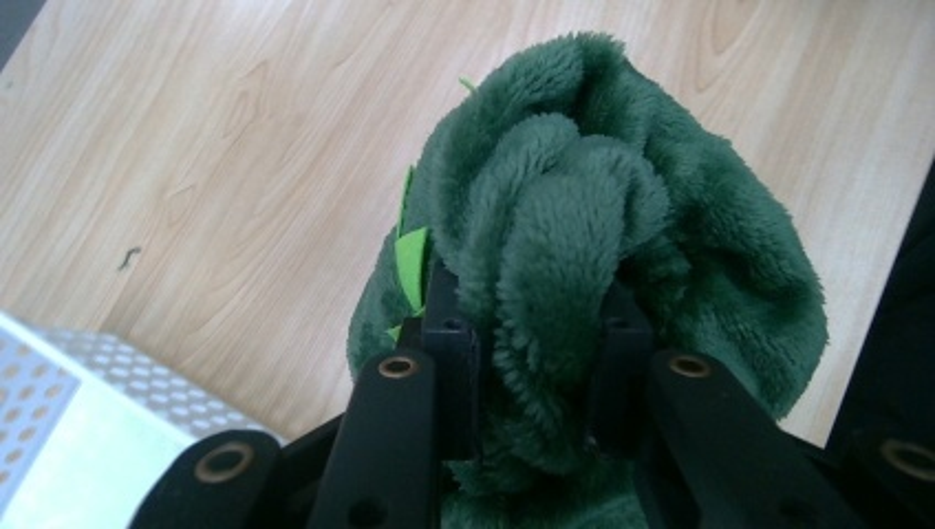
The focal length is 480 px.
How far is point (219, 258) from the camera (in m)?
0.310
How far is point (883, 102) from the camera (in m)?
0.279
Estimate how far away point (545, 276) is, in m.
0.074
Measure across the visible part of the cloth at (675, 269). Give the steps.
Real size ≈ 6.2 cm
Edge pixels: (458, 303), (801, 250)
Apparent size = √((801 − 458)² + (303 − 250)²) = 347 px
